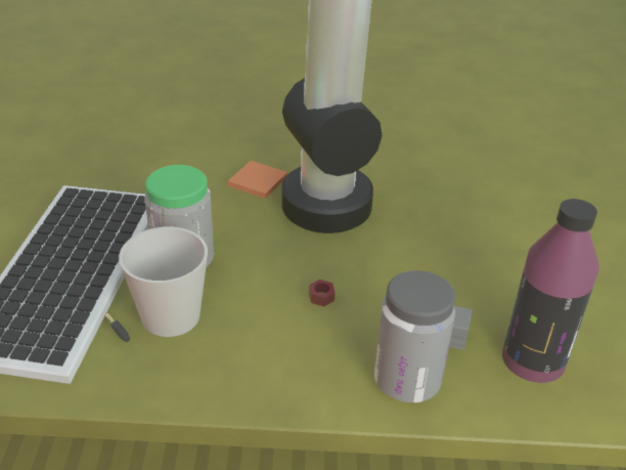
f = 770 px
range to the keyboard at (53, 289) - 0.805 m
range to the cup at (165, 262) - 0.802 m
range to pixel (314, 226) - 0.915 m
range to pixel (531, 274) - 0.693 m
range to pixel (18, 312) - 0.776 m
range to pixel (118, 78) - 1.229 m
range to the tile at (257, 179) - 0.996 m
